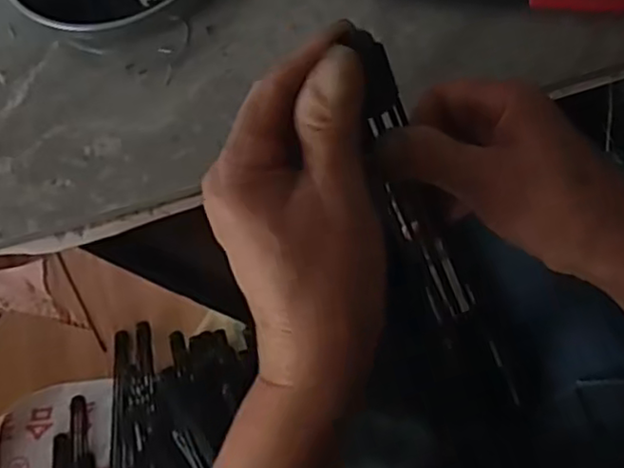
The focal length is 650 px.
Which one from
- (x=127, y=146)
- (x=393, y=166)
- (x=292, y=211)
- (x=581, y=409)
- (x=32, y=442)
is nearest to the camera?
(x=292, y=211)

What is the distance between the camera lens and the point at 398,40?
0.383m

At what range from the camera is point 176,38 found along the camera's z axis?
41.6 centimetres

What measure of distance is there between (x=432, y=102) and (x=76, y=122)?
231 millimetres

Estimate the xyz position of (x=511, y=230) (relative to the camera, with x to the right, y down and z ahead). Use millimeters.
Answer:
(84, -1, 265)

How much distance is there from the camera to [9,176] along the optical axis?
412 mm

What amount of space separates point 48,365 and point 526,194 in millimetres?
1170

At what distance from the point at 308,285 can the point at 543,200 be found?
0.099m

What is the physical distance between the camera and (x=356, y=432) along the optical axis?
1.560 ft

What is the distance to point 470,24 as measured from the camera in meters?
0.375

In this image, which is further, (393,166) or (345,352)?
(393,166)

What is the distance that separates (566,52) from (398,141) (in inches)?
6.25

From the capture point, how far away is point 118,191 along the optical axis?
395 millimetres

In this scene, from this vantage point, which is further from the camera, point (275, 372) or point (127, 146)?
point (127, 146)

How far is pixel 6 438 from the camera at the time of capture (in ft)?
3.942

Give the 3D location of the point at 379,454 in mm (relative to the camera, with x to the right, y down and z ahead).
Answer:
(50, 152, 471)

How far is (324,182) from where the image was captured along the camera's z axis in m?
0.236

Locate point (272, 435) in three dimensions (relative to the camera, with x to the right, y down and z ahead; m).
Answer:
(-0.012, 0.070, 0.245)

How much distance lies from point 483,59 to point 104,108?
0.231 m

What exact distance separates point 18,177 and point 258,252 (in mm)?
231

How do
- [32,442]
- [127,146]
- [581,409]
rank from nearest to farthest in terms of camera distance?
[127,146] < [581,409] < [32,442]

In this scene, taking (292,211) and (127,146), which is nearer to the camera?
(292,211)

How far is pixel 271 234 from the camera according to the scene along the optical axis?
0.235m
